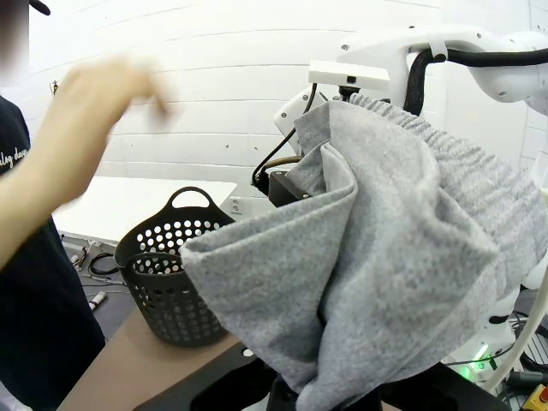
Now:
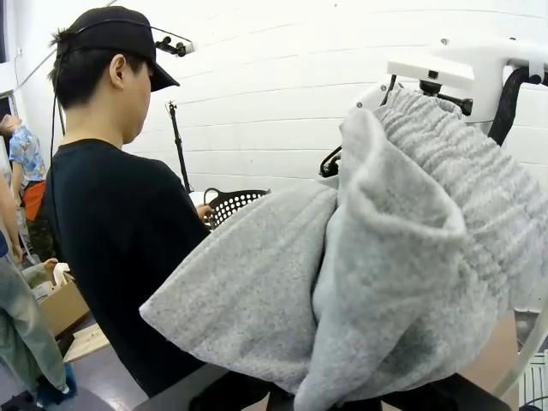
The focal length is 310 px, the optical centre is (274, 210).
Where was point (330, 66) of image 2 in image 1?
[214, 49]
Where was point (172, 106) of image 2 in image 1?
[56, 86]
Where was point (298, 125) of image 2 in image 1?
[178, 108]
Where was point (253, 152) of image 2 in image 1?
[133, 137]
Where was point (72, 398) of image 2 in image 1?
out of view
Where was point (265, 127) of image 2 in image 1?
[146, 110]
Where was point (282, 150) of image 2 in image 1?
[162, 134]
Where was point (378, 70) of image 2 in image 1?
[261, 54]
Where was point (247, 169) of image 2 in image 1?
[127, 154]
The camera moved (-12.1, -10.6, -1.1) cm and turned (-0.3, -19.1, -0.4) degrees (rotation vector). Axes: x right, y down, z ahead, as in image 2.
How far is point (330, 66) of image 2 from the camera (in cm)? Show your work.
Match in image 1: (214, 49)
Lens distortion: too large to triangulate
Depth by eye ≈ 161.6 cm
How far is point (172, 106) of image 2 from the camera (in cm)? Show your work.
Match in image 1: (56, 86)
Lens distortion: too large to triangulate
Depth by eye ≈ 170.9 cm
